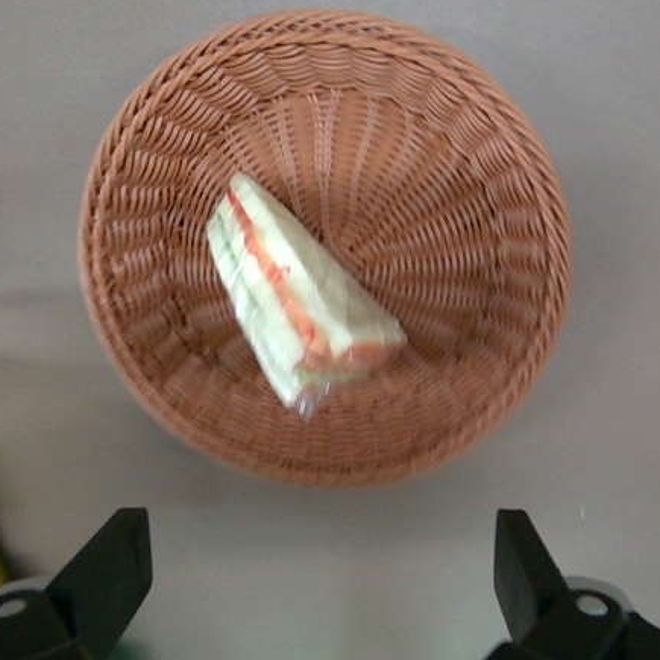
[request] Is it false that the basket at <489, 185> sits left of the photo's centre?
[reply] yes
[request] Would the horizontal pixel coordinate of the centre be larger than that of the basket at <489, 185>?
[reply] no
